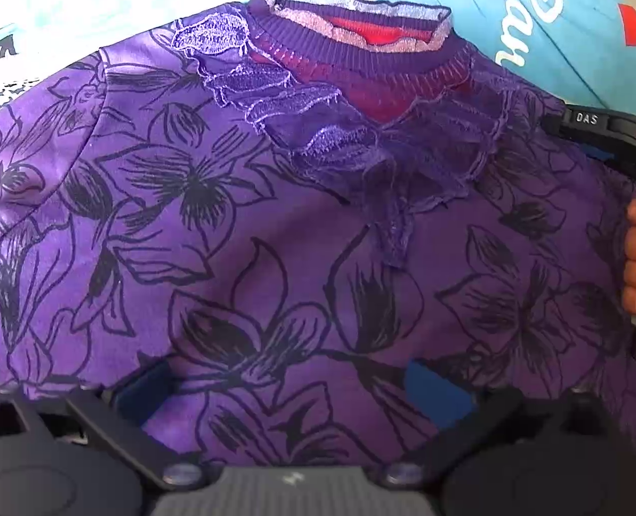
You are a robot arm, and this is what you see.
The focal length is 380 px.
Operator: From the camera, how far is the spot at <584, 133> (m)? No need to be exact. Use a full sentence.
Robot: The spot at <584, 133> has a depth from the camera of 0.21 metres.
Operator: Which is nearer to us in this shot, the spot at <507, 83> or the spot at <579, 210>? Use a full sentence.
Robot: Between the spot at <507, 83> and the spot at <579, 210>, the lens is nearest to the spot at <579, 210>.
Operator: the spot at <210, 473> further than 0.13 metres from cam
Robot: Nope
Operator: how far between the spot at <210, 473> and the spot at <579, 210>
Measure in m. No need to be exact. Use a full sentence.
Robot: The distance of the spot at <210, 473> from the spot at <579, 210> is about 0.28 metres.
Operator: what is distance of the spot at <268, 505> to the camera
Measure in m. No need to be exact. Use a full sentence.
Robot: The camera sees the spot at <268, 505> at a depth of 0.05 metres.
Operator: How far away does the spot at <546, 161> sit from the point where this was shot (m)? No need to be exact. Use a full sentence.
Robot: The distance between the lens and the spot at <546, 161> is 0.24 metres.
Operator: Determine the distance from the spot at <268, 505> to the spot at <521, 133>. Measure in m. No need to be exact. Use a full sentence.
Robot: A straight line from the spot at <268, 505> to the spot at <521, 133> would be 0.29 metres long.
